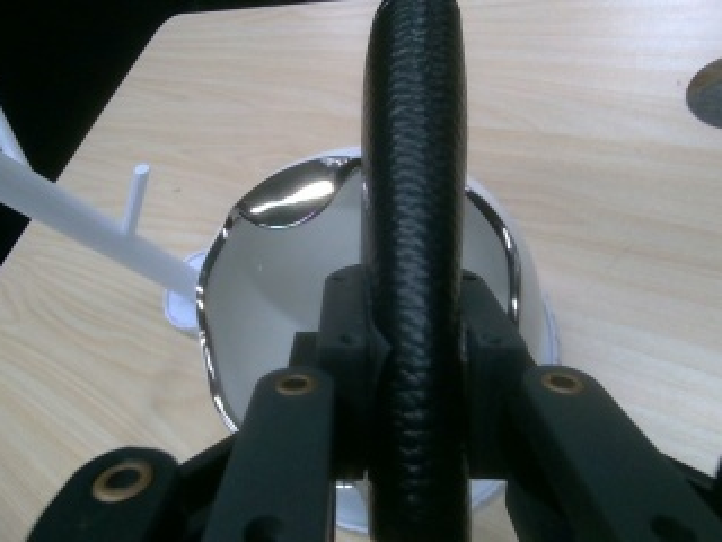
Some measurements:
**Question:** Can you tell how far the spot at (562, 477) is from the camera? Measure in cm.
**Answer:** 5.7 centimetres.

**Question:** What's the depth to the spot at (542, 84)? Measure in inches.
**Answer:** 11.8 inches.

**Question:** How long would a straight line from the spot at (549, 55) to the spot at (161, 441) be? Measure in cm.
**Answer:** 34.2 centimetres.

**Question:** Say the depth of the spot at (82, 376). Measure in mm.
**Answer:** 360 millimetres.

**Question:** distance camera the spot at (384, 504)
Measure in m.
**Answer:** 0.080 metres.

